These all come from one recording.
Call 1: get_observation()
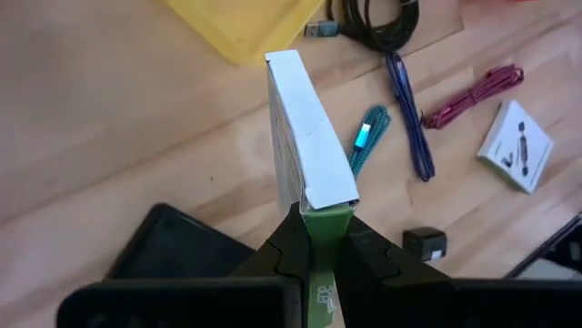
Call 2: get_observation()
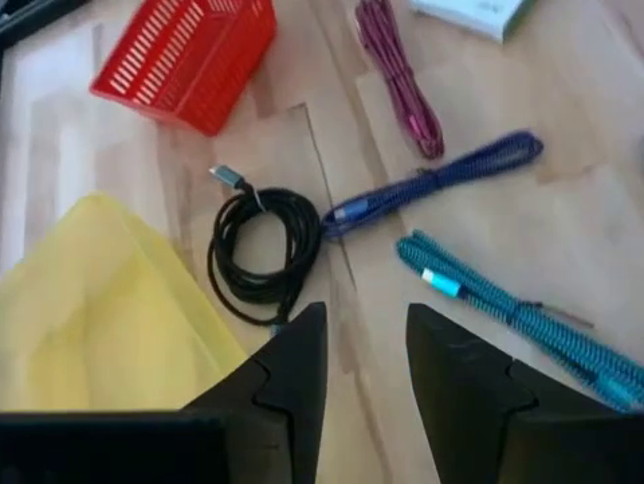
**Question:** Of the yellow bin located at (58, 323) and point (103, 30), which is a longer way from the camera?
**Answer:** Point (103, 30)

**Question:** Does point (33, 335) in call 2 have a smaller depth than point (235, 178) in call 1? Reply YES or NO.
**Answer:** NO

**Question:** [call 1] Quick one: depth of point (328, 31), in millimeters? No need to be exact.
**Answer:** 263 mm

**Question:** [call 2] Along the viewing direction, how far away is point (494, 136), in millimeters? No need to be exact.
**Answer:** 295 mm

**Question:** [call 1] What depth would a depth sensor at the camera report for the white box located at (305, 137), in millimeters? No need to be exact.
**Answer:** 86 mm

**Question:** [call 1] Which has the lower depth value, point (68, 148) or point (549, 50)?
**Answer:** Point (68, 148)

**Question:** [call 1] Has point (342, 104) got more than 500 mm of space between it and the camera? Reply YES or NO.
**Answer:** NO

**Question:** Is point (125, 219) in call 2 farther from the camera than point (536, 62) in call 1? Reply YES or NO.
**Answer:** NO

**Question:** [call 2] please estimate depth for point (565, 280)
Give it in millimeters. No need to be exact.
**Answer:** 251 mm

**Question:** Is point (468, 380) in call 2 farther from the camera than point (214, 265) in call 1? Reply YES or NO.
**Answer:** NO

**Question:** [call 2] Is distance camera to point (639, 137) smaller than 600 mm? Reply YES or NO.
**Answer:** YES

